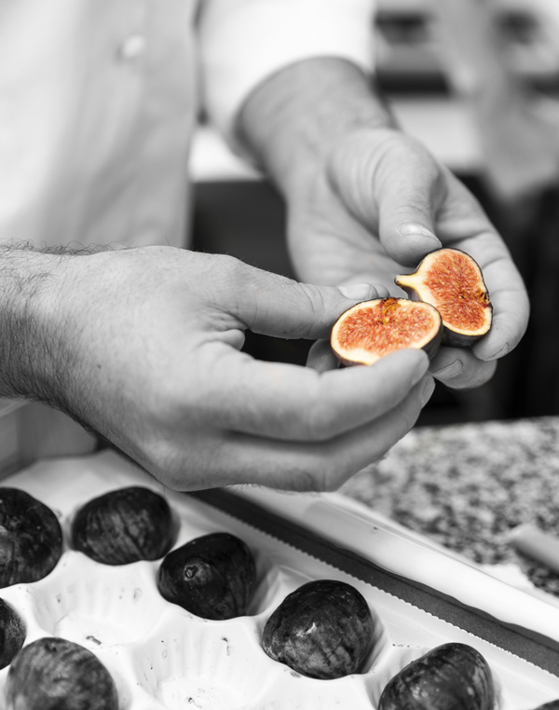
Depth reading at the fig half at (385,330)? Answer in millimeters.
Its depth is about 522 mm.

